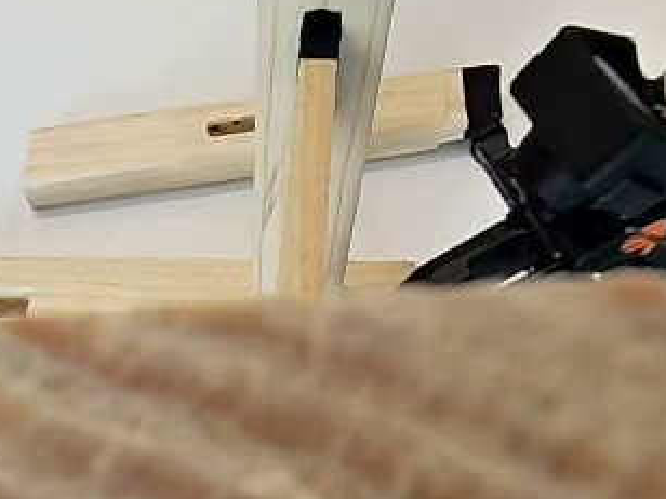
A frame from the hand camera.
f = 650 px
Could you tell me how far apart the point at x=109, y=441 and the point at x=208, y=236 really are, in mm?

279

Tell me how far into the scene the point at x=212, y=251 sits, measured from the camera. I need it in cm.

32.2

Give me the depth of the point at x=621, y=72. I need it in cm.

18.8

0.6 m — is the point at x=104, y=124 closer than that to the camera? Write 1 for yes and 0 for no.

1

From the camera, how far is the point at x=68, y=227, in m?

0.335

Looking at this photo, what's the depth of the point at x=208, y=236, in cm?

32.8

